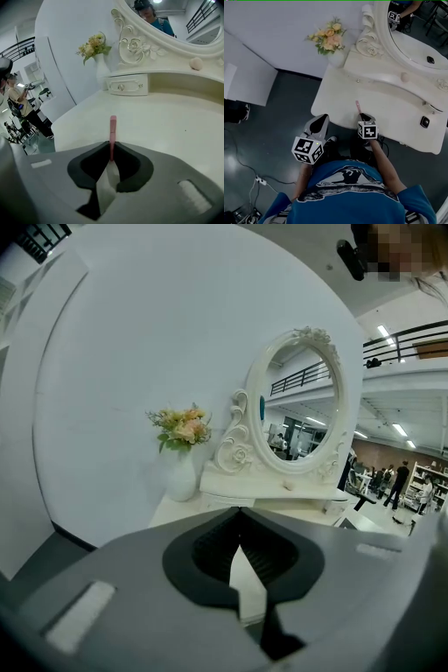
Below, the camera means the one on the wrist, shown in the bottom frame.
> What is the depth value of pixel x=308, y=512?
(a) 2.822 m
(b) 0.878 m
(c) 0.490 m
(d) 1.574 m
c
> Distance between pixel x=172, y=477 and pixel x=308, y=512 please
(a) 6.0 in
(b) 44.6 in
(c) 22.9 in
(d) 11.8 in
c
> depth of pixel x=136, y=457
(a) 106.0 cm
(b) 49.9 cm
b
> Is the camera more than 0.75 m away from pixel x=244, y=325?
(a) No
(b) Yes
a
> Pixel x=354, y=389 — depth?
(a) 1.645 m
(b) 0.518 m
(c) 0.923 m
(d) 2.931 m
b
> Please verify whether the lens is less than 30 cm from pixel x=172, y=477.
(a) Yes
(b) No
b
